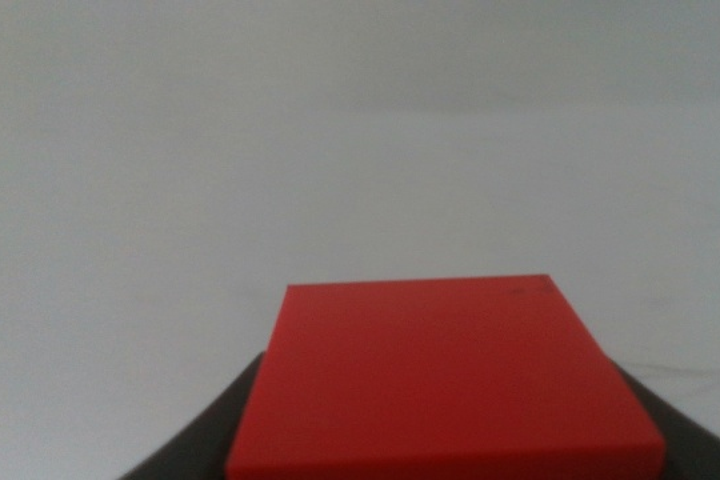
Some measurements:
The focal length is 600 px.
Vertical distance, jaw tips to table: 8.8 centimeters.
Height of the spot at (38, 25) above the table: 0.0 centimeters.
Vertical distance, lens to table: 19.7 centimeters.
